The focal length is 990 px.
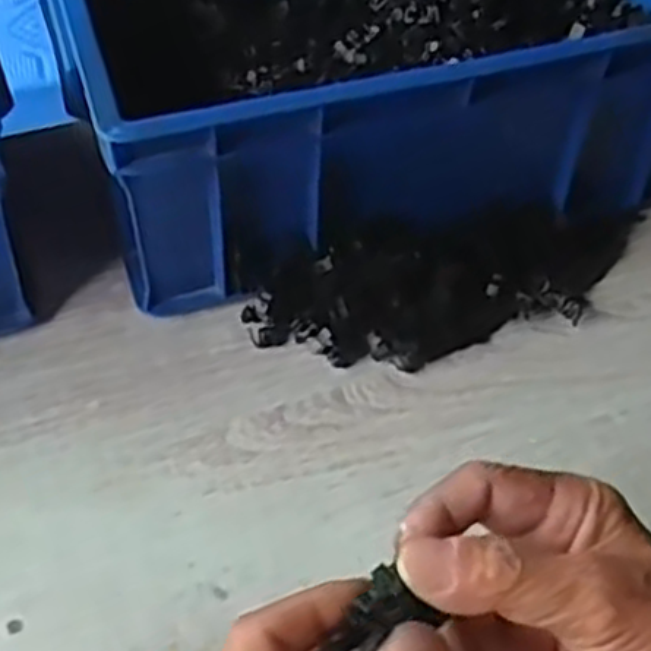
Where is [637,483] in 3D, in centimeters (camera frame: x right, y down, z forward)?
(13.9, 7.0, 45.0)

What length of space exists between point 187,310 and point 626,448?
0.23 m

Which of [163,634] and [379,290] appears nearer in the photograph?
[163,634]

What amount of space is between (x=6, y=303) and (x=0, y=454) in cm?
7.7

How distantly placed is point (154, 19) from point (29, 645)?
1.217 feet

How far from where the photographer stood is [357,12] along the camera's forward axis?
2.000 ft

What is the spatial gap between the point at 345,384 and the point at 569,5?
0.26 metres

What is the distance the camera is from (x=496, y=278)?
504 mm

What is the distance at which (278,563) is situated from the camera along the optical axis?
42.3 cm

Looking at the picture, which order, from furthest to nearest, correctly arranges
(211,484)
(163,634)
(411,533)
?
(211,484) > (163,634) > (411,533)

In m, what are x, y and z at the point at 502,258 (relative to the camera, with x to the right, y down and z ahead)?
(0.093, -0.036, 0.520)

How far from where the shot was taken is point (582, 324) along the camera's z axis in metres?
0.51

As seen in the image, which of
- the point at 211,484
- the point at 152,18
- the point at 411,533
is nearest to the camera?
the point at 411,533

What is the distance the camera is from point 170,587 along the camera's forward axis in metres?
0.42

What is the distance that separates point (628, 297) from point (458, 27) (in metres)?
0.18

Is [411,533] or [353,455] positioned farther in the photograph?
[353,455]

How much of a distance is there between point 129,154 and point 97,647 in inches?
8.03

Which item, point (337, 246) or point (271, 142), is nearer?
point (271, 142)

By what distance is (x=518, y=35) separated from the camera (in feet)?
1.82

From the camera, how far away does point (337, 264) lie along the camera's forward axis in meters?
0.49

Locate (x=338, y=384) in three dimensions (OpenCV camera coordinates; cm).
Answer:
(0.6, 2.8, 48.5)

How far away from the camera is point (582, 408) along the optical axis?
48.2cm

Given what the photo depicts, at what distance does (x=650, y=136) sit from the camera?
52.1cm
